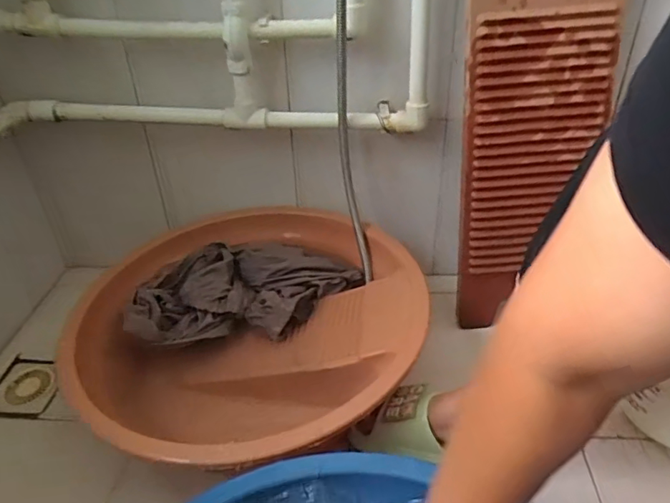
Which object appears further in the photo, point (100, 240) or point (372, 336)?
point (100, 240)

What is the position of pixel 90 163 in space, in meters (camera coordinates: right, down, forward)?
(-0.427, -0.154, 0.921)

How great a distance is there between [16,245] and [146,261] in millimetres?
217

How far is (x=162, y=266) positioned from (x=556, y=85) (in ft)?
2.15

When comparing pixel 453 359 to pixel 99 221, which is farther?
pixel 99 221

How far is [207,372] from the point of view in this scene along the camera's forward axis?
72.9 cm

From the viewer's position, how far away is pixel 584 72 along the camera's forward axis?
696 millimetres

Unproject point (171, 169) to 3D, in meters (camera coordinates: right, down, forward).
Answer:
(-0.295, -0.148, 0.951)

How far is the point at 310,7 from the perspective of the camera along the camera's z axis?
1.04m

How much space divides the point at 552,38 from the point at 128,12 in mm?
635

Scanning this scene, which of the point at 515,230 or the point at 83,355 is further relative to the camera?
the point at 515,230

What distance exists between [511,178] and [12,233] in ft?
2.61

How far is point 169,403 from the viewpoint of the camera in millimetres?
712

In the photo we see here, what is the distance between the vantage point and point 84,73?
85.9 centimetres

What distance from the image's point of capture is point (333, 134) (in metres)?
0.83

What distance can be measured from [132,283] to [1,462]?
0.30 meters

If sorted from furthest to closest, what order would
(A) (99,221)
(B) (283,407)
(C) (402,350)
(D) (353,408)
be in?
1. (A) (99,221)
2. (B) (283,407)
3. (C) (402,350)
4. (D) (353,408)

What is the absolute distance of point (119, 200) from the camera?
39.18 inches

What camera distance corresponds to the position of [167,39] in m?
0.77

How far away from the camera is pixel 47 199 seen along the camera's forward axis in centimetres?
95.3

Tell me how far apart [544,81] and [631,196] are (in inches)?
21.19

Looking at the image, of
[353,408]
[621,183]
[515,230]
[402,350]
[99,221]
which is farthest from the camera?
[99,221]

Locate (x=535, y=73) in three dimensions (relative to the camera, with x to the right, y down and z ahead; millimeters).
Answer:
(264, -234, 694)
